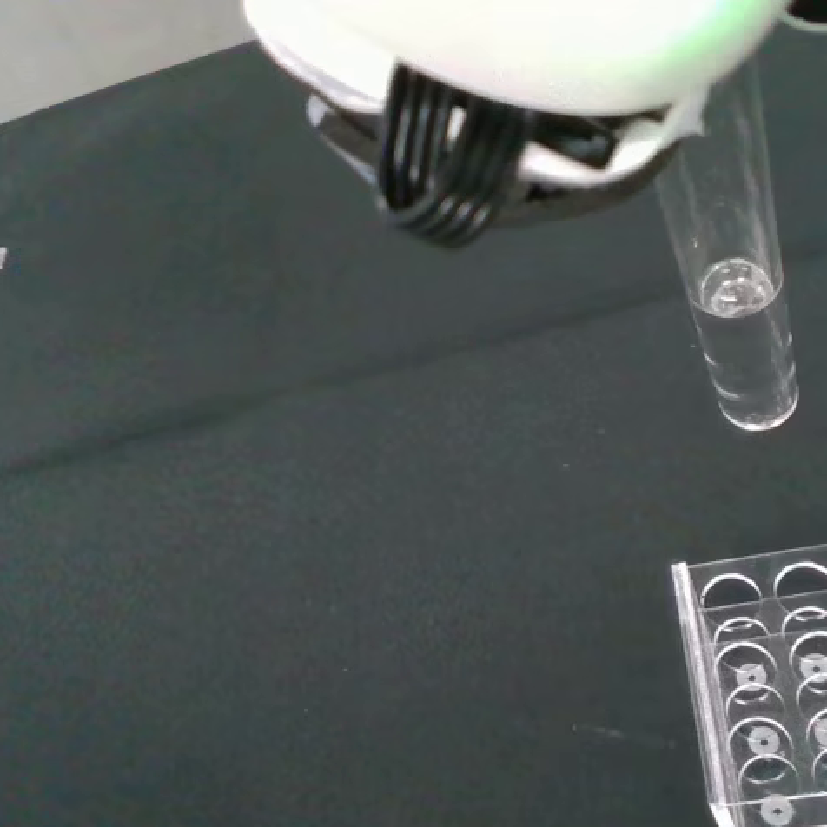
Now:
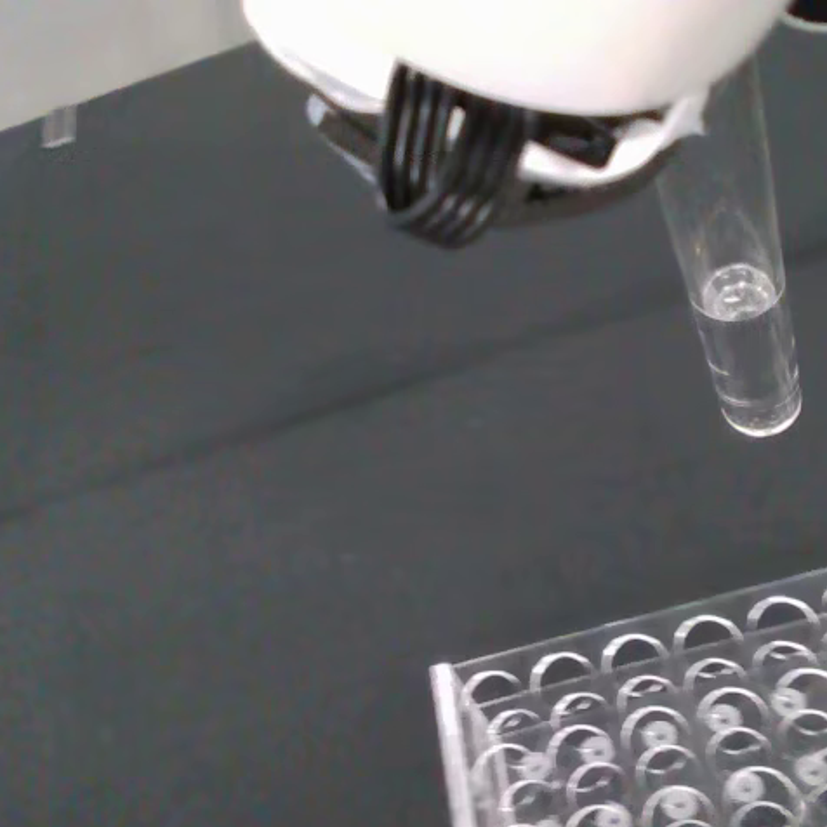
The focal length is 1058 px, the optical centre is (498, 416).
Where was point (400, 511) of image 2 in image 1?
[621, 423]
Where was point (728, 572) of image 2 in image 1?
out of view
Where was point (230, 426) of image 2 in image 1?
[453, 333]
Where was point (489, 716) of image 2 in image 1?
[716, 620]
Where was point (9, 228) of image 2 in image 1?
[243, 138]
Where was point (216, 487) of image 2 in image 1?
[440, 389]
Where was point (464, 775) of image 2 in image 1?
[708, 664]
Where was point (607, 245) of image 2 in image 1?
out of view
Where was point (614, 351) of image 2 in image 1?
out of view
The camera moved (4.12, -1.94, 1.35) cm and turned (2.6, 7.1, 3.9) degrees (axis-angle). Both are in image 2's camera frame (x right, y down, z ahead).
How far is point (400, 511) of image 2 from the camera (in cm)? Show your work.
Same point in image 1: (621, 423)
Lens distortion: small
Corrected for the turn = (621, 423) rotated by (-2.6, -7.1, -3.9) degrees = (491, 467)
Shift in x = 491 - 400 = 91 px
Pixels from centre = 491 - 498 = -7 px
Depth = (focal length * move right - pixels from centre * move ahead) / shift = (1058 * 4.12 - (-7) * 1.35) / 91 = (4358.96 - (-9.45)) / 91 = 4368.41 / 91 = 48.0 cm
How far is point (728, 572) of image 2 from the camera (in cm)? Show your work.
Same point in image 1: out of view, so can't triangulate
Estimated depth: about 42.6 cm
